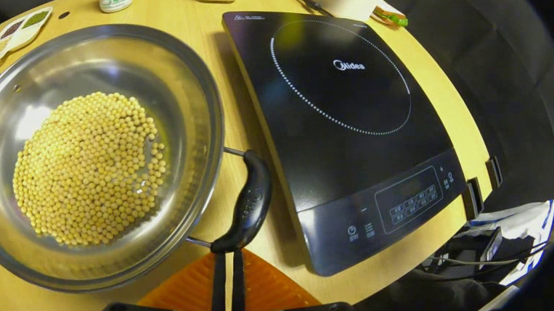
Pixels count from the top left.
How far away from the viewer does pixel (255, 120) sit, in millimetres? Format: JSON -> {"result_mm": 258}
Which is nearest the camera out of the black induction cooktop seen at (345, 120) and the wide steel pot seen at (193, 98)? Format: JSON -> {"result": "wide steel pot"}
Estimate the real-world distance between the wooden table seen at (171, 11) and the black induction cooktop seen at (345, 120). Use millimetres. Format: JSON -> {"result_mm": 363}
distance from camera to pixel (287, 72), in millimetres? Format: JSON -> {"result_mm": 228}
What's the spatial distance between pixel (255, 120) and the wide steel pot seen at (193, 98), in millimetres? Format: JSON -> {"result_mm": 87}
